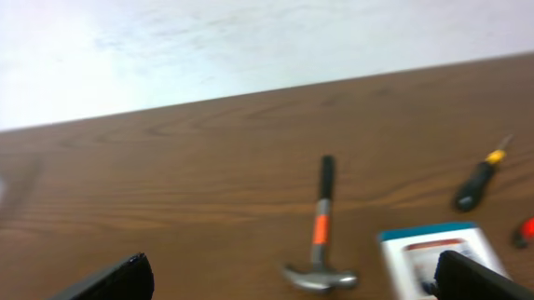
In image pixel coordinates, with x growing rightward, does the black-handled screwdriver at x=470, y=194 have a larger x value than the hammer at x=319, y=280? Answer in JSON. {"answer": "yes"}
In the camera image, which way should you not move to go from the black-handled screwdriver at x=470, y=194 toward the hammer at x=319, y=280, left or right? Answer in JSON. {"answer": "right"}
